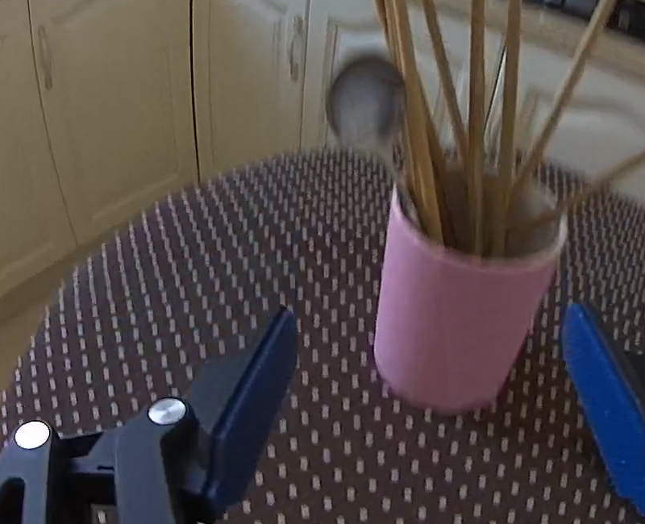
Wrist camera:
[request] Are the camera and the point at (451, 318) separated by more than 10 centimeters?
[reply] yes
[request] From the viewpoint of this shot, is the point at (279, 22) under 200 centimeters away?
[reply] yes
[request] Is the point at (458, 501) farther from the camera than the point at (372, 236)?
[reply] no
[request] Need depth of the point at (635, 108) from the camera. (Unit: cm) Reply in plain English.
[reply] The camera sees the point at (635, 108) at a depth of 57.9 centimeters.
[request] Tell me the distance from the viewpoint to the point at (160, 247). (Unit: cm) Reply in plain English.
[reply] From the viewpoint of this photo, the point at (160, 247) is 34.2 centimeters away.
